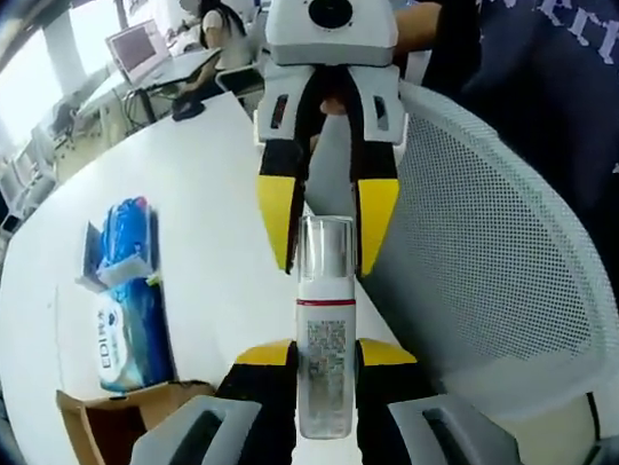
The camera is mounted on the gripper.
Looking at this photo, would you say the spot at pixel [277, 149] is nearer to the camera than the spot at pixel [386, 263]?
1) Yes
2) No
1
Looking at this photo, would you say the spot at pixel [211, 211] is nearer to the camera than the spot at pixel [443, 263]?
1) No
2) Yes
1
Looking at this photo, would you say the spot at pixel [378, 203] is nearer to the camera than the spot at pixel [157, 352]?
1) No
2) Yes
2
What's the depth to the spot at pixel [458, 245]?
1) 8.4 inches
2) 5.3 inches
1
Judging from the image, how far is the spot at pixel [378, 203] from the spot at pixel [443, 263]?
1) 6.6 inches
2) 2.1 inches
3) 1.2 inches
4) 3.7 inches
1
Let me check the distance from the spot at pixel [458, 245] to the spot at pixel [277, 149].
1) 25.3 inches
2) 17.1 inches
3) 11.6 inches
4) 7.8 inches
4
